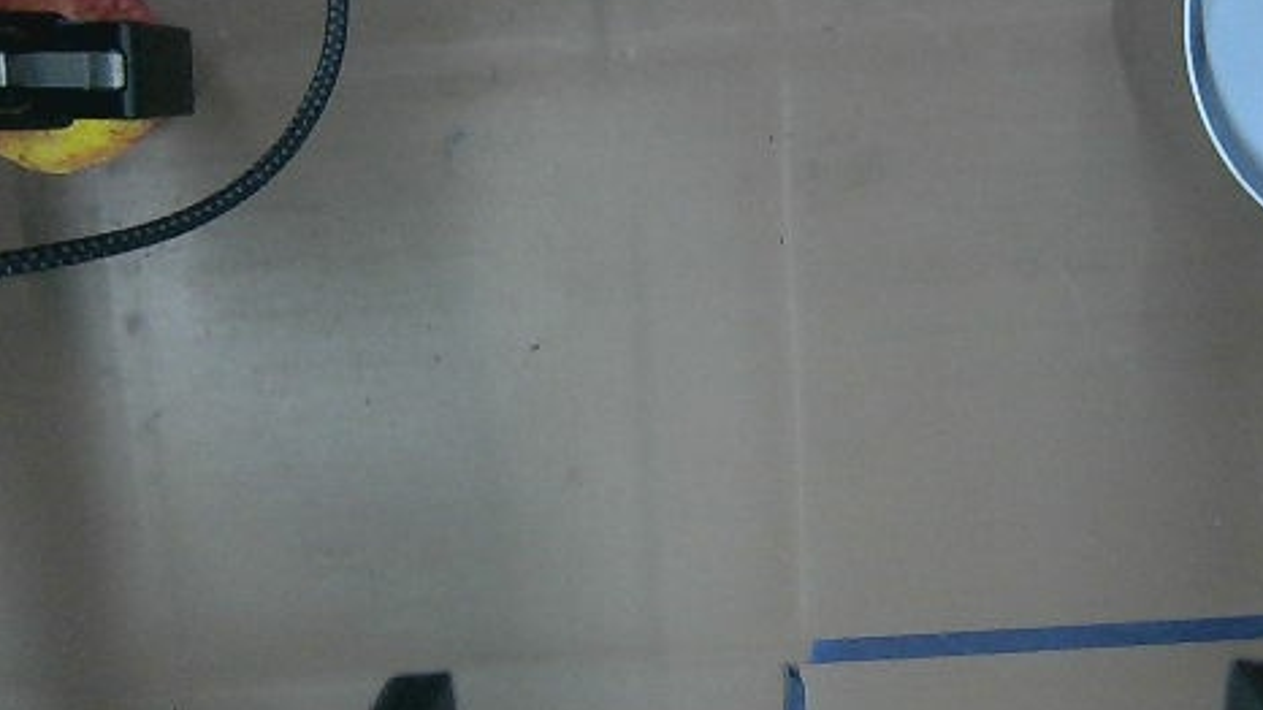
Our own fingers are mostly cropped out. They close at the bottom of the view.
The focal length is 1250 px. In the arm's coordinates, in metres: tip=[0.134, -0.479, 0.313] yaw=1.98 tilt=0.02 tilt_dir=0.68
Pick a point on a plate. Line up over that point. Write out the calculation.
Plate: at (1261, 20)
Going straight down, the gripper lands at: (771, 307)
Gap right in the image ~ 0.177 m
Gap up in the image ~ 0.104 m
Image right, in the arm's axes = (cos(yaw), sin(yaw)) = (cos(1.98), sin(1.98)) = (-0.398, 0.917)
Image up, in the arm's axes = (-sin(yaw), cos(yaw)) = (-0.917, -0.398)
Move = gap right * image right + gap up * image up = 0.177 * (-0.398, 0.917) + 0.104 * (-0.917, -0.398) = (-0.166, 0.121) m
Target = tip + move = (0.134, -0.479) + (-0.166, 0.121) = (-0.032, -0.358) m
Length of the move = sqrt((-0.166)**2 + 0.121**2) = 0.205 m
Lined up before moving (within 0.02 m)? 0.205 >= 0.02, so no
